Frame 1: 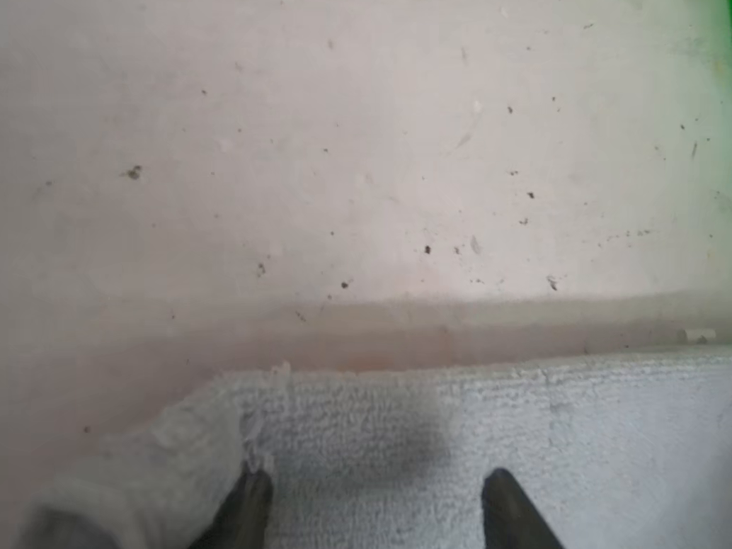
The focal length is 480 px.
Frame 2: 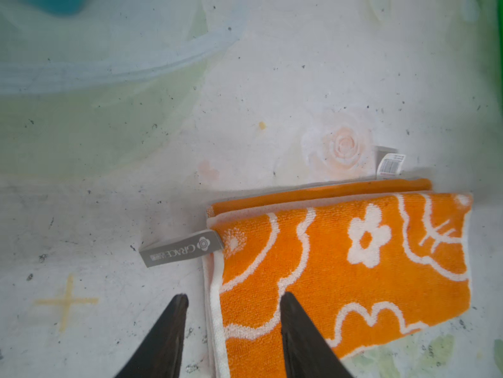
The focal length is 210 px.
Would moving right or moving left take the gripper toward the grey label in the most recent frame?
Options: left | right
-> left
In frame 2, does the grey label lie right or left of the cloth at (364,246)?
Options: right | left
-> left
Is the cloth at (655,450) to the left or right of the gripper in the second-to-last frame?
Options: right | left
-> right
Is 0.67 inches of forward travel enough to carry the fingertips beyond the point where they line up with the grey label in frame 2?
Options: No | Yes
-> No
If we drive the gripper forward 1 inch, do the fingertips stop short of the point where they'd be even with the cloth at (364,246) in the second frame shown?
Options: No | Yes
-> Yes
